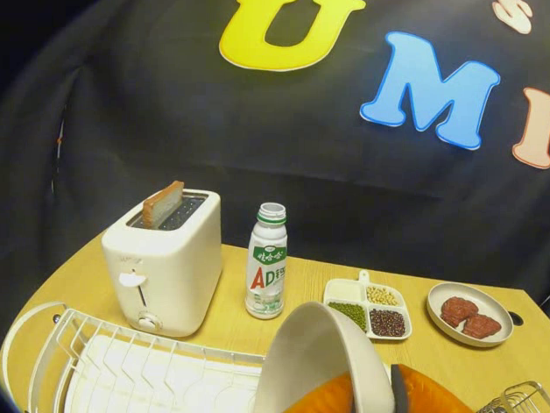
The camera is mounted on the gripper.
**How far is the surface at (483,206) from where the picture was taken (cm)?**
62.6

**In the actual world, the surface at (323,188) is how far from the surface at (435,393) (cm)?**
60.5

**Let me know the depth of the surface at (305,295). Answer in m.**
0.480

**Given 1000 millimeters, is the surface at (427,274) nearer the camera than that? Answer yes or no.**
Yes

